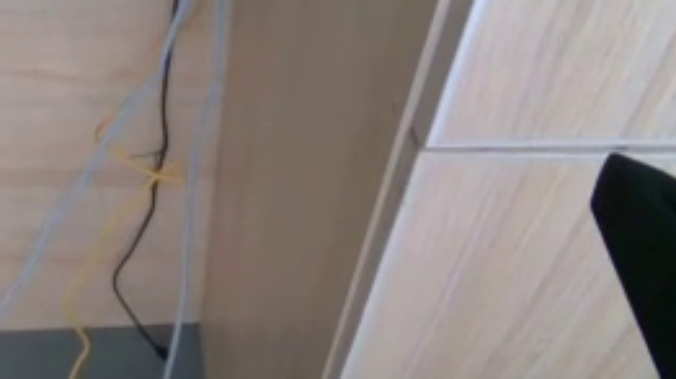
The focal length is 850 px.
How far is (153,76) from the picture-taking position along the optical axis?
0.88 m

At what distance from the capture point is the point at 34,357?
1117 mm

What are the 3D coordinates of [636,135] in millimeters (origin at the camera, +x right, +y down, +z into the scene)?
(144, -25, 452)

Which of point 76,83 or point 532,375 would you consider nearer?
point 532,375

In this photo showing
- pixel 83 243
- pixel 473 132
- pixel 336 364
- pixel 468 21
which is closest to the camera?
pixel 468 21

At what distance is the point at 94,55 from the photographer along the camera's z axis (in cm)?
84.7

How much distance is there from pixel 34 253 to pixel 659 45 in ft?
2.75

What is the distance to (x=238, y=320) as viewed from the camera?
83.6cm

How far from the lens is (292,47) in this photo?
585 millimetres

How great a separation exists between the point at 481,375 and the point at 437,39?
23.6 cm

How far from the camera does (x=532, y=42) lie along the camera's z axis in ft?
1.26

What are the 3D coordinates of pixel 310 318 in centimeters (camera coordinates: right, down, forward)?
(-2.1, 8.7, 56.7)

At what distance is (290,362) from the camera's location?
2.025ft

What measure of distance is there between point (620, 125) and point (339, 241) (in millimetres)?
159

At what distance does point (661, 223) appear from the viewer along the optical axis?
119 mm

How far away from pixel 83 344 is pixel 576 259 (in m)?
0.84

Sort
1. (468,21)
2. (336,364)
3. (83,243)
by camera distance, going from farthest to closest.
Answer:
(83,243) → (336,364) → (468,21)

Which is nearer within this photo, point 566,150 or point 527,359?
point 566,150

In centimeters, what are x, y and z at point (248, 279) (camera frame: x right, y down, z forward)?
(-8.5, 8.6, 78.3)

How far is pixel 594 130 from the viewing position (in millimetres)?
442

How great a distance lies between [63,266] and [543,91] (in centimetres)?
80.8

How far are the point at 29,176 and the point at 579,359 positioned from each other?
0.66 m
